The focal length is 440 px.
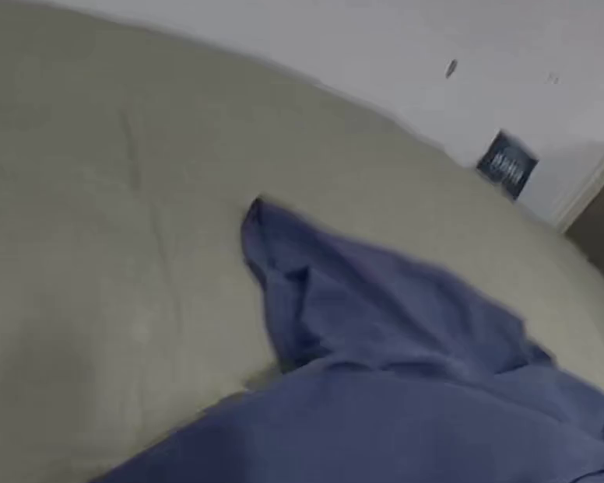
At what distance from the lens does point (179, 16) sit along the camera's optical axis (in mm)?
847

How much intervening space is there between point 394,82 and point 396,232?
2.144 ft

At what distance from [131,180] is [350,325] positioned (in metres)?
0.189

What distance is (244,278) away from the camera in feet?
0.953

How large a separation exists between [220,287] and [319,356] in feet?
0.246

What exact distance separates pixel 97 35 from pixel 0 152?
1.415 ft

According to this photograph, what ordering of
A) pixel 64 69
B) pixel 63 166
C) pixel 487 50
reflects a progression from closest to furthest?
pixel 63 166 → pixel 64 69 → pixel 487 50

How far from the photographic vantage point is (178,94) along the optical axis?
508 millimetres

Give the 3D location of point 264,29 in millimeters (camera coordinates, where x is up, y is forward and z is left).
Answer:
(455, 899, 50)

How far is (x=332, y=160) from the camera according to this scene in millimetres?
564

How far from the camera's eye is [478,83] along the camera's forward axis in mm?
1048

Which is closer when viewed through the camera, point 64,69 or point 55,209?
point 55,209

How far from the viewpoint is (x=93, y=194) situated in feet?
0.915

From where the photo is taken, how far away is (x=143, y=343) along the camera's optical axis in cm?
20.9

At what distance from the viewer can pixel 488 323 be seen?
39.9 centimetres

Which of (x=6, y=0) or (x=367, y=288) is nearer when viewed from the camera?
(x=367, y=288)

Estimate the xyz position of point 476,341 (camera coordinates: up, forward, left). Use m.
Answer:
(-0.078, 0.373, -0.157)

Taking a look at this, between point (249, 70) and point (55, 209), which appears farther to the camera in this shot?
point (249, 70)

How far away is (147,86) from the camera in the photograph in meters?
0.487

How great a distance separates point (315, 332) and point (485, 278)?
0.361 metres

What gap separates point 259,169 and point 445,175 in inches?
20.96

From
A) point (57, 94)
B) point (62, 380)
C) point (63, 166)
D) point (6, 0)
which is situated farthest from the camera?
point (6, 0)

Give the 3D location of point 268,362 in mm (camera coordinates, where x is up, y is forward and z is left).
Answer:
(-68, 245, 18)
